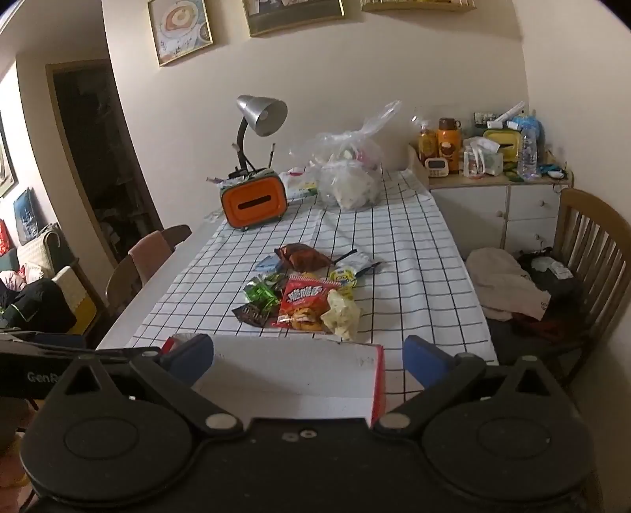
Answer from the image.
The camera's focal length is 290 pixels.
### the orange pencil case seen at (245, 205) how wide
18.8cm

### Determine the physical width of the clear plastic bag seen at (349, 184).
18.7cm

